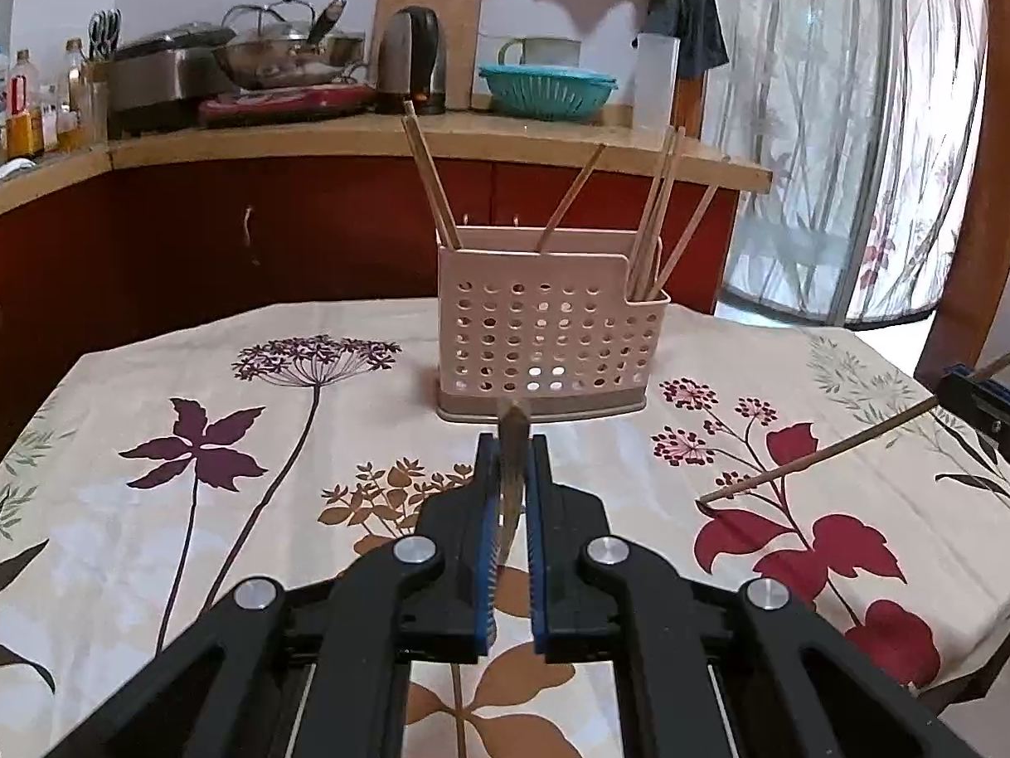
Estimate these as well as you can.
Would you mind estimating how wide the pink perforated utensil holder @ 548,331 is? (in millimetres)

178

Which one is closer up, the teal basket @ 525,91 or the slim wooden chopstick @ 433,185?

slim wooden chopstick

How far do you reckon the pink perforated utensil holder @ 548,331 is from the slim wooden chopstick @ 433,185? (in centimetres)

13.8

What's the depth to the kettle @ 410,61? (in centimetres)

88.0

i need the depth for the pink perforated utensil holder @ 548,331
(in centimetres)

38.3

